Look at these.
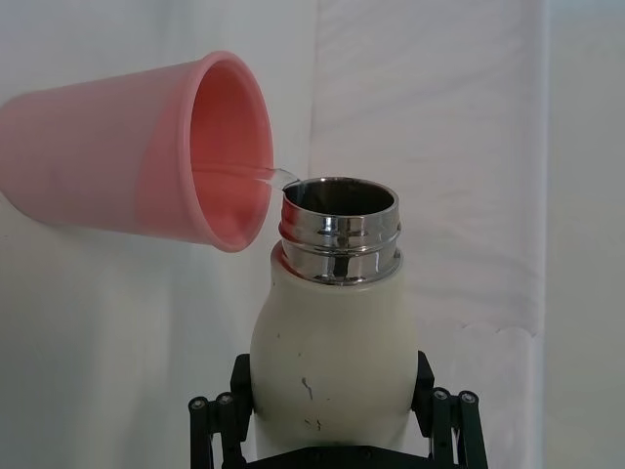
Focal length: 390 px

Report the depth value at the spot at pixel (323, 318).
12.4 cm.
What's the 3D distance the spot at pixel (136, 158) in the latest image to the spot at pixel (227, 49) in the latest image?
21.9 cm.
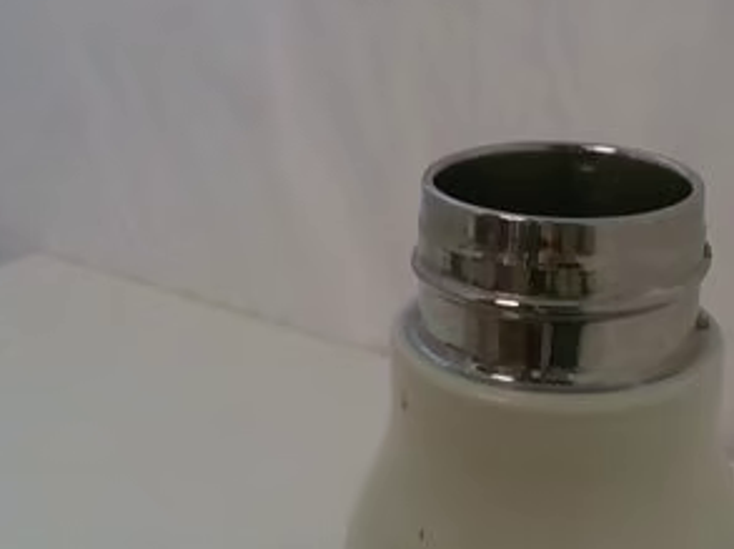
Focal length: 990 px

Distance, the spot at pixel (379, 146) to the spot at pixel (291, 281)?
11.8 cm.
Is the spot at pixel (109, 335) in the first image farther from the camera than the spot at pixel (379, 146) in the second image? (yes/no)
No.
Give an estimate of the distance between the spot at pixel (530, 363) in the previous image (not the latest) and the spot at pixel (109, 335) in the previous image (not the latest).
44.3 cm.
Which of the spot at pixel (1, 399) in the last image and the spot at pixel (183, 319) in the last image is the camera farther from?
The spot at pixel (183, 319) in the last image.
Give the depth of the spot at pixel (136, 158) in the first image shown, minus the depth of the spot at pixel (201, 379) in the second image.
-46.6 cm.
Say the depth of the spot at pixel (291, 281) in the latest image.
60.1 cm.
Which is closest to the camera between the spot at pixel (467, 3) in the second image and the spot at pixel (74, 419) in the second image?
The spot at pixel (467, 3) in the second image.
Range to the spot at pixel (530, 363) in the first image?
44.1 cm.
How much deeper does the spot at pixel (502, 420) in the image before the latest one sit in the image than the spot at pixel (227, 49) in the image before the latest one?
14.9 cm.
